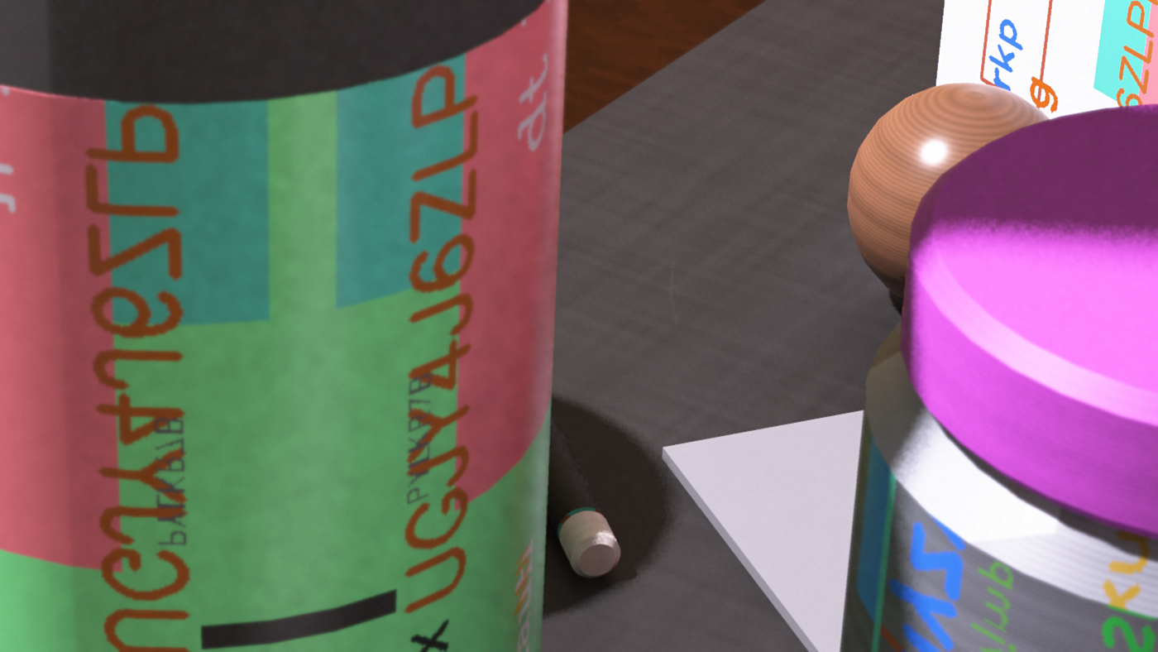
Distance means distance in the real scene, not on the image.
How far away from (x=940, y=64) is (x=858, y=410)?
0.380 feet

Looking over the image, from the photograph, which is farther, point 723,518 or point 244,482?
point 723,518

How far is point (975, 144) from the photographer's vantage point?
1.785 ft

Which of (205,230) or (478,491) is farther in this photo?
(478,491)

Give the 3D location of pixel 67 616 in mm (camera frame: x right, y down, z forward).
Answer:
(-50, 29, 324)

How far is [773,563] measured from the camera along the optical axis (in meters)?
0.50

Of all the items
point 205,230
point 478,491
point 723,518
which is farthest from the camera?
point 723,518

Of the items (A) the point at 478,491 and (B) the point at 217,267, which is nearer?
(B) the point at 217,267

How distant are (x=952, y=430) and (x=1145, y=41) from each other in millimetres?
288

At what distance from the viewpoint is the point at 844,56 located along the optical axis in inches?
25.79

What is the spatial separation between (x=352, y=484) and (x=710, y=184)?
29.2 centimetres

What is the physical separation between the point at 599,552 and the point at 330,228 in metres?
0.19

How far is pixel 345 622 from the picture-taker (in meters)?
0.33

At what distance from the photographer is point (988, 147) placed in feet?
1.08

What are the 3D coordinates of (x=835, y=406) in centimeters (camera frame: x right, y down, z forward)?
(4.2, 1.3, 54.1)

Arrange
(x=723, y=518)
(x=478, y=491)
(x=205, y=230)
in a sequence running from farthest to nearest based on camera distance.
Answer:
(x=723, y=518) > (x=478, y=491) > (x=205, y=230)

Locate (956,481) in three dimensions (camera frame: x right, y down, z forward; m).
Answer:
(0.036, 0.015, 0.309)

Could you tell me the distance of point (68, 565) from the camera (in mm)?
321

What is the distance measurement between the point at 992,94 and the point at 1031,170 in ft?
0.75

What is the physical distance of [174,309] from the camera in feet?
1.00

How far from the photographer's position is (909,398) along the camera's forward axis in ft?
1.05

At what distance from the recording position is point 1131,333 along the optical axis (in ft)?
0.98
